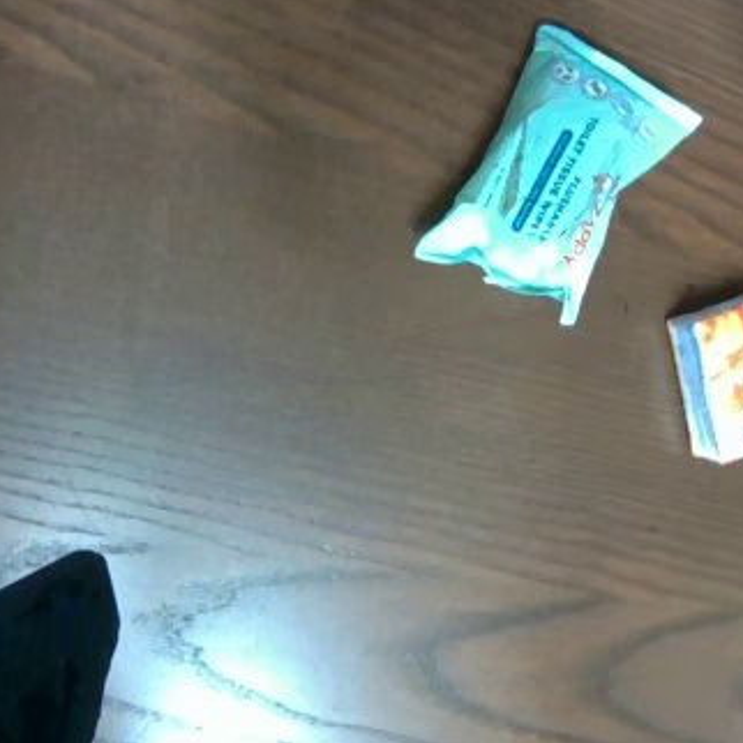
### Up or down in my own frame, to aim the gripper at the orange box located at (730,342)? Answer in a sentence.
In the end effector's frame, pointing straight at the orange box located at (730,342) requires the gripper to move down.

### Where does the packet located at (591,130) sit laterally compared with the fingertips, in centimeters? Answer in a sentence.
The horizontal offset in the image from the tool tip to the packet located at (591,130) is 5.4 centimeters right.

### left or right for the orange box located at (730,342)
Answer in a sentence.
In this image, the orange box located at (730,342) sits on the gripper's right.

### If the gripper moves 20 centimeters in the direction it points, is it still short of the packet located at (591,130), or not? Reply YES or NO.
YES

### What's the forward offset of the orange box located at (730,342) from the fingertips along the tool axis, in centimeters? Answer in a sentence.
The forward distance from the fingertips along the approach axis to the orange box located at (730,342) is 25.3 centimeters.

